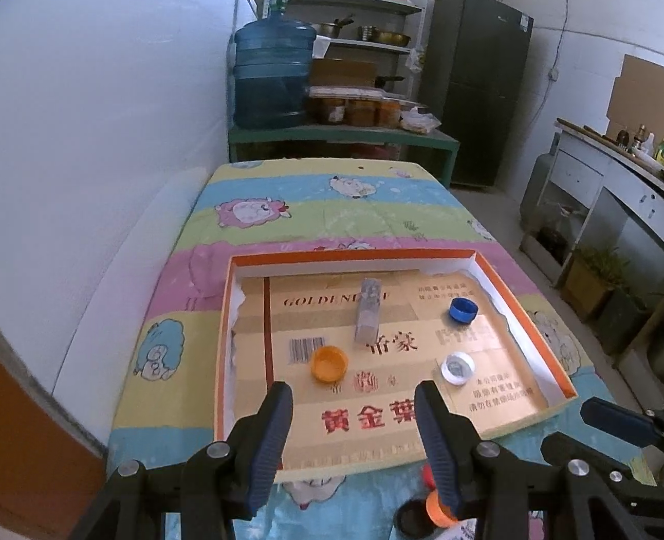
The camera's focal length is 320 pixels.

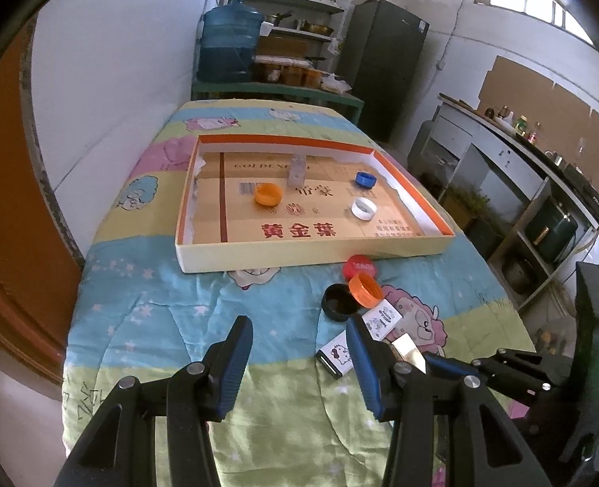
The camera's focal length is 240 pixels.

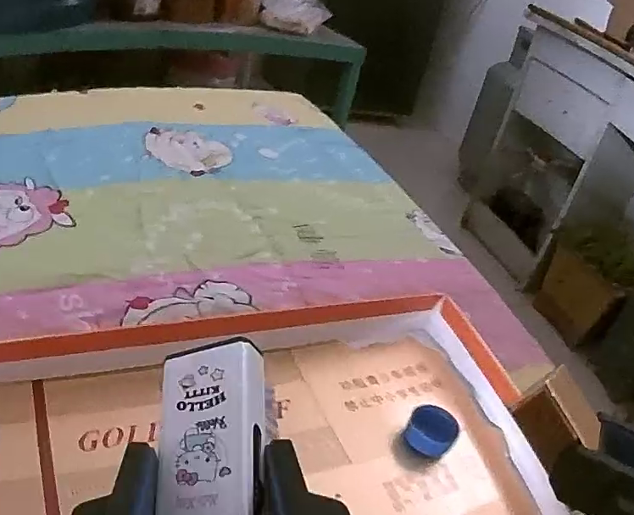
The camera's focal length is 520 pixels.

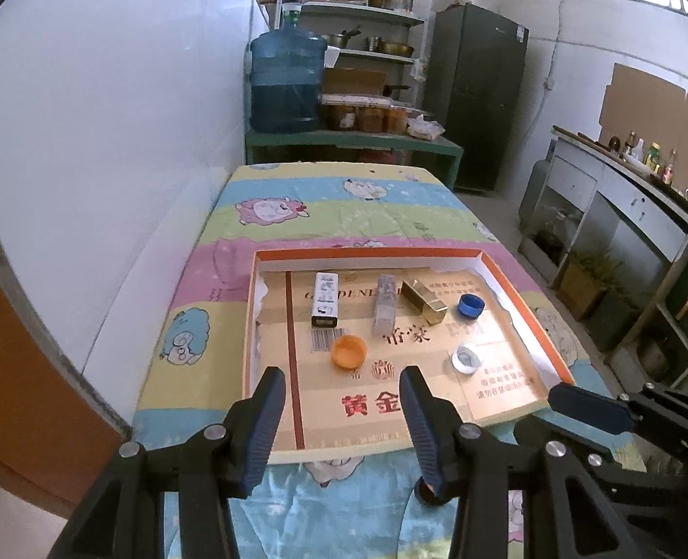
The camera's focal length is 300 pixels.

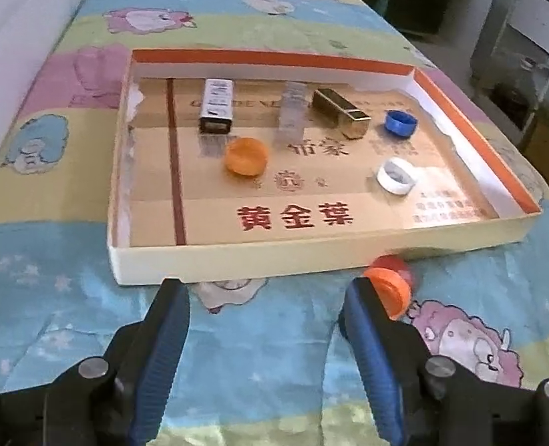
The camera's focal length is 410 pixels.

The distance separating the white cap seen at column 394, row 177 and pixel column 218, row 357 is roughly 19.0 centimetres.
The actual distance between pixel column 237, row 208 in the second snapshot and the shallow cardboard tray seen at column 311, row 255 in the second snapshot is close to 9.8 centimetres.
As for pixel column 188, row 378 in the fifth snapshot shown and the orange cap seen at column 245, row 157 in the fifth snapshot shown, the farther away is the orange cap seen at column 245, row 157 in the fifth snapshot shown.
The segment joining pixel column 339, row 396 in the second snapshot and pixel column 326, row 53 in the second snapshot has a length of 243.5 centimetres.
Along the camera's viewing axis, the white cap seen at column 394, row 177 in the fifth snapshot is 30.2 centimetres out.
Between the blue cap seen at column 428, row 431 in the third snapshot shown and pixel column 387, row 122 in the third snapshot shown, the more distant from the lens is pixel column 387, row 122 in the third snapshot shown.
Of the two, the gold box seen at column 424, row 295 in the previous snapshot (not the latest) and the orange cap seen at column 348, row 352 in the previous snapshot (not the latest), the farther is the gold box.
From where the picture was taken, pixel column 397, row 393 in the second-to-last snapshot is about 24.1 centimetres away.
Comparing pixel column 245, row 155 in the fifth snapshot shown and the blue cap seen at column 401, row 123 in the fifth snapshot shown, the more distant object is the blue cap seen at column 401, row 123 in the fifth snapshot shown.
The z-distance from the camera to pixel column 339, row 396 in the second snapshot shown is 13.9 centimetres.
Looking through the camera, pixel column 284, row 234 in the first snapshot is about 43.5 centimetres away.
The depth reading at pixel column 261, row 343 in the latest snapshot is 20.4 centimetres.
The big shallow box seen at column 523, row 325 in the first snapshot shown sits 28.6 centimetres from the camera.
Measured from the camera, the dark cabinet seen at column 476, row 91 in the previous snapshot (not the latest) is 166.9 centimetres away.
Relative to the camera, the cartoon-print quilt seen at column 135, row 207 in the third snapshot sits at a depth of 39.7 centimetres.
